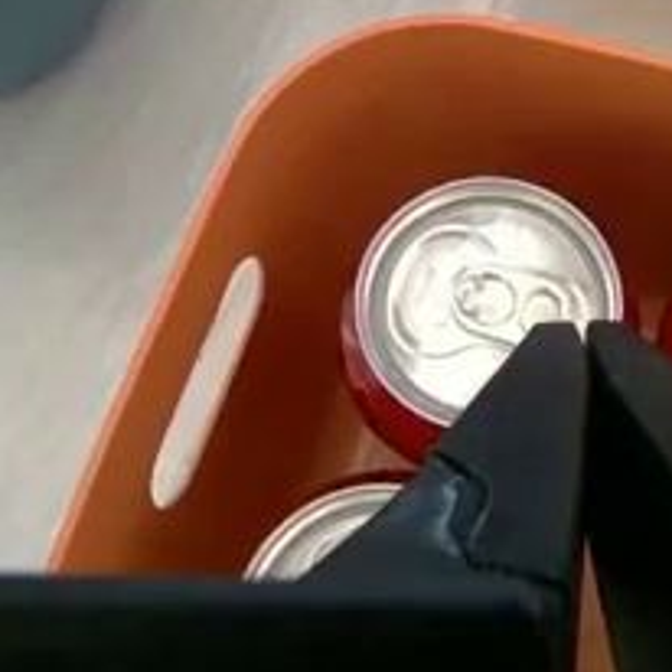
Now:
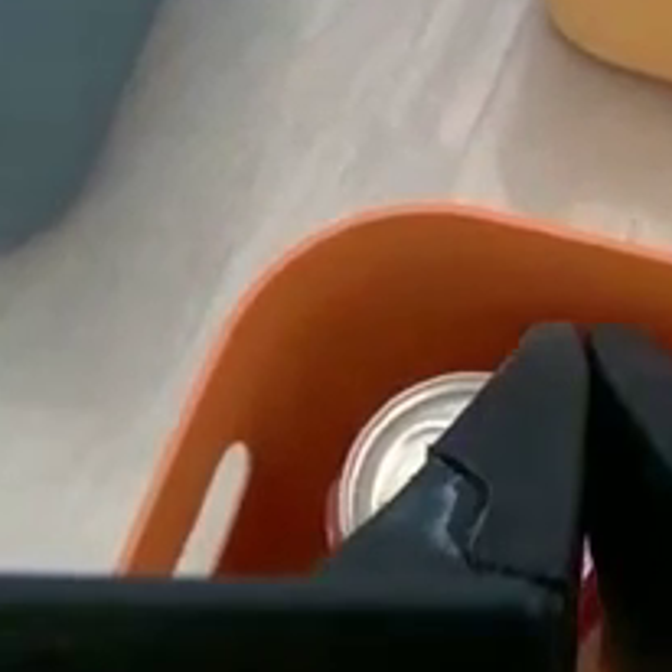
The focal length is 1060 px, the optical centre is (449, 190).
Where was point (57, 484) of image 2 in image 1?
[73, 317]
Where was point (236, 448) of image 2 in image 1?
[247, 263]
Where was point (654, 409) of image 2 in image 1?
on the gripper
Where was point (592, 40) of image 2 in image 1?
out of view
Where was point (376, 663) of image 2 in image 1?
on the gripper
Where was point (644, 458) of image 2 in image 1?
on the gripper
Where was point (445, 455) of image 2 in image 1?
on the gripper
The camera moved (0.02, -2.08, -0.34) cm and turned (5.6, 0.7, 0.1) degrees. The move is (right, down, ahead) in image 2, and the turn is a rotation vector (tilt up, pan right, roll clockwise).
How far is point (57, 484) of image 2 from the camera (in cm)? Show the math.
In image 1: (73, 317)
Lens distortion: small
Corrected for the turn = (73, 317) rotated by (-5.6, -0.7, -0.1) degrees = (52, 425)
Shift in y = 425 - 484 = -59 px
Pixels from centre = 425 - 190 = 235 px
Depth = (focal length * move down - pixels from centre * move ahead) / shift = (1060 * (-2.08) - 235 * (-0.34)) / (-59) = (-2204.8 - (-79.9)) / (-59) = -2124.9 / (-59) = 36.0 cm
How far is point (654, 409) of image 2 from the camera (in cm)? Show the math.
In image 1: it moves with the camera, so can't triangulate
Depth ~ 8.3 cm
